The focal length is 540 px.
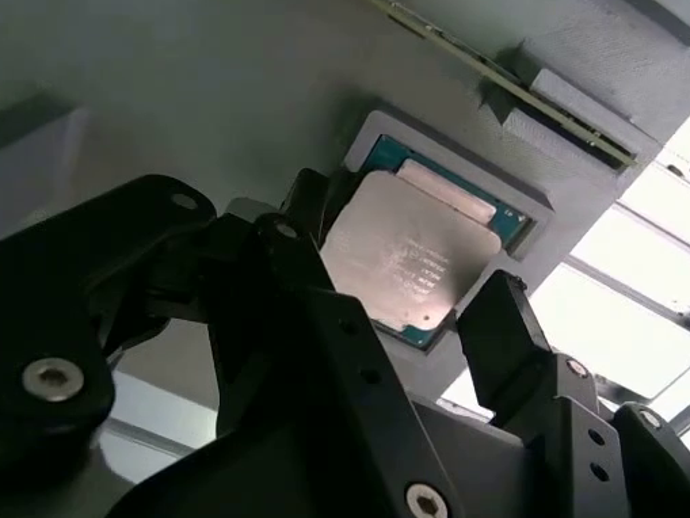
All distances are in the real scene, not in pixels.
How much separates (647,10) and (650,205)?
0.06 meters

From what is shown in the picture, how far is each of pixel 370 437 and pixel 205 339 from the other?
0.439 ft

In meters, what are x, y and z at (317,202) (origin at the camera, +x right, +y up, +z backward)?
(-0.006, 0.014, -0.132)

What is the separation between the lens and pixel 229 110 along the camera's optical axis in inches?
5.83

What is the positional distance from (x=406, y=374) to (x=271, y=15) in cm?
12.2

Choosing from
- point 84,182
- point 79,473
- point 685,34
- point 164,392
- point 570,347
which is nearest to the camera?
point 79,473

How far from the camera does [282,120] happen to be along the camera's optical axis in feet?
0.49

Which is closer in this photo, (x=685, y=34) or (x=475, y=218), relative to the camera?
(x=685, y=34)

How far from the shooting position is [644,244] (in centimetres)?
16.6

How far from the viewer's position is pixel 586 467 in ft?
0.26

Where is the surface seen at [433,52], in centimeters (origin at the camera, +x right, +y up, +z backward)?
(2.2, 5.2, -13.6)

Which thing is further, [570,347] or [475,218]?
[570,347]

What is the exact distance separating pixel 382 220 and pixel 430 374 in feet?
0.24

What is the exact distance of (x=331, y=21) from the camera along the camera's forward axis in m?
0.14

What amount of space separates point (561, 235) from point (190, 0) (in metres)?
0.12

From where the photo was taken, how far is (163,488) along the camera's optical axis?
0.195ft

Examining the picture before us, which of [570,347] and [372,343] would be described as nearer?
[372,343]

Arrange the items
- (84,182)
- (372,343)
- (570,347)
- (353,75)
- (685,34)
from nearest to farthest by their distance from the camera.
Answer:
(372,343), (685,34), (353,75), (84,182), (570,347)

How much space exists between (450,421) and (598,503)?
0.95 inches

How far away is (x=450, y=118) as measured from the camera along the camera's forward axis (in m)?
0.14

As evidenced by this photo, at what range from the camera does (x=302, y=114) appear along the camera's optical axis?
14.7 centimetres

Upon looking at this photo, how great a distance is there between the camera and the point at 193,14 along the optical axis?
0.14 m

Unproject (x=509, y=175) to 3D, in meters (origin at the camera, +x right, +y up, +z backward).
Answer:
(0.045, 0.023, -0.147)
